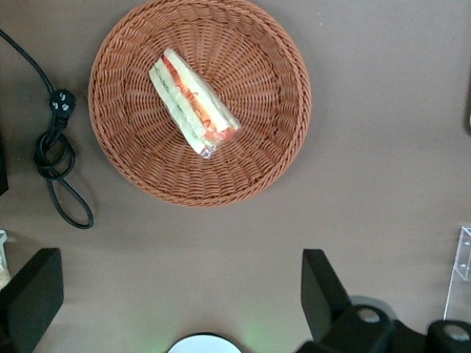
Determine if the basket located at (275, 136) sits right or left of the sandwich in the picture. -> Right
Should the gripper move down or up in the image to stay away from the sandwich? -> Down
